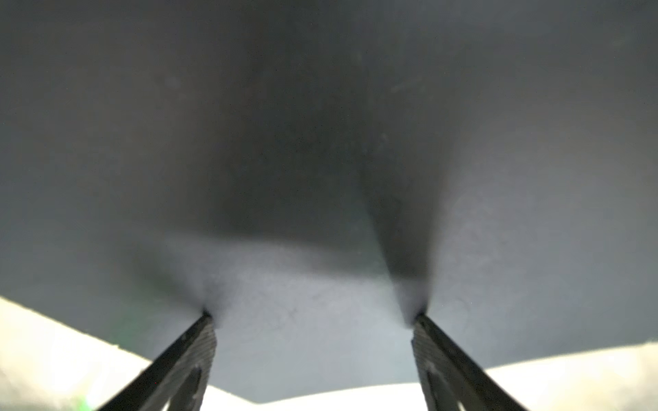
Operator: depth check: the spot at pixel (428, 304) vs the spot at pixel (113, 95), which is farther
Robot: The spot at pixel (428, 304) is deeper.
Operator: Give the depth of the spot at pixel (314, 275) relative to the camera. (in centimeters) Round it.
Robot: It's roughly 8 centimetres from the lens.
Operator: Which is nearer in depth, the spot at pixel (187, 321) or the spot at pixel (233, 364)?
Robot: It looks like the spot at pixel (187, 321) is nearer.
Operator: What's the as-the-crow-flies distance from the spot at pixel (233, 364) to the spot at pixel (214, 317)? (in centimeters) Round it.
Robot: Around 5 centimetres.
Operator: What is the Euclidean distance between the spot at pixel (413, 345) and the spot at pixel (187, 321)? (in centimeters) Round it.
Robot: That's roughly 10 centimetres.
